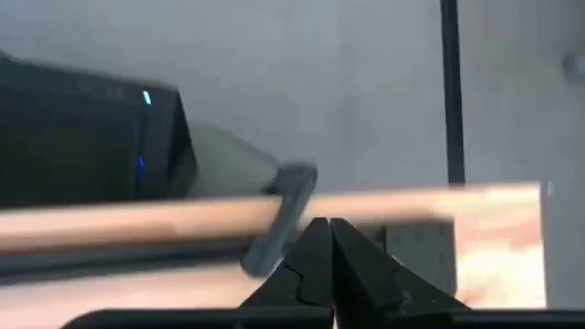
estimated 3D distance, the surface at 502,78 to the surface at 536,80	6.4 inches
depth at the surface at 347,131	45.8 inches
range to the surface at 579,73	56.7 inches
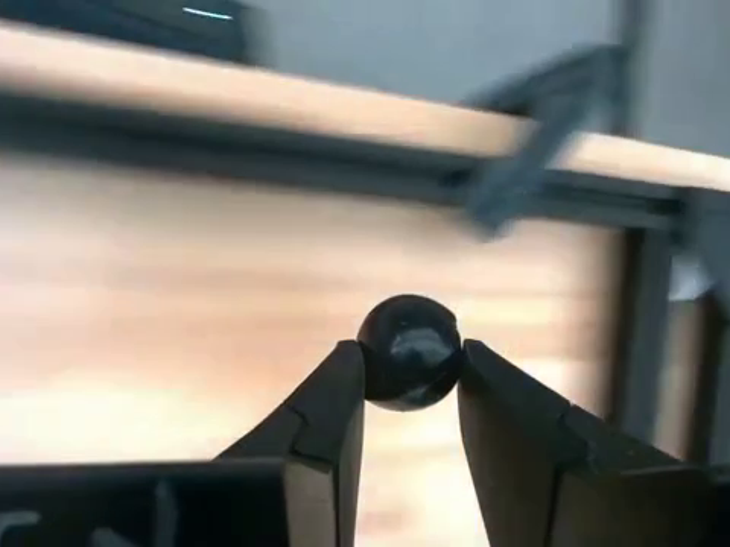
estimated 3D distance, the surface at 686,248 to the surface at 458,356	6.7 inches
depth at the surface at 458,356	4.0 inches
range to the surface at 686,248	8.5 inches
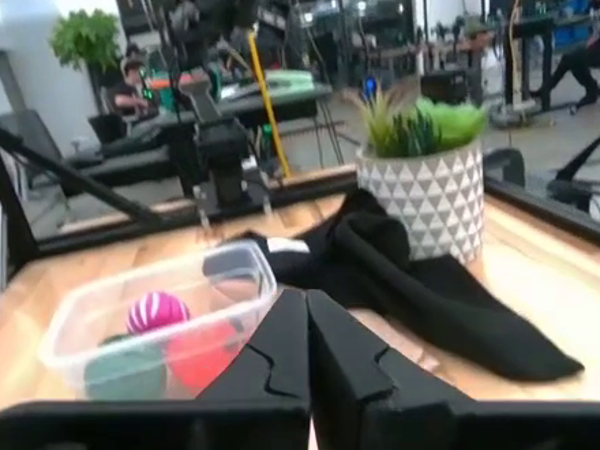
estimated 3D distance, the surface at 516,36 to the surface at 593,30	22.8 inches
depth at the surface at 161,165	42.8 inches
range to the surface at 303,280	17.2 inches
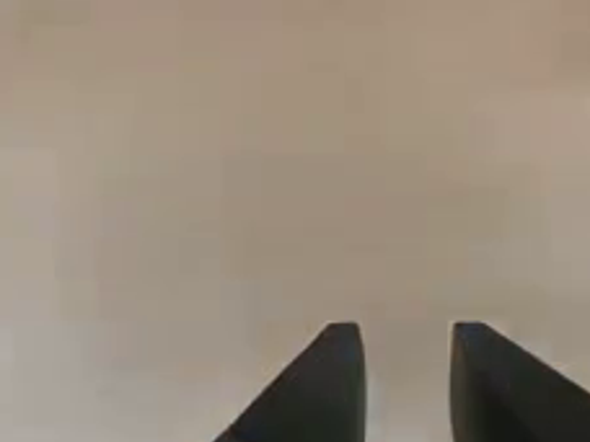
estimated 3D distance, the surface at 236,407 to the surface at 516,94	2.8 inches
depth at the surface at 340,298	5.7 inches
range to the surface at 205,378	5.9 inches
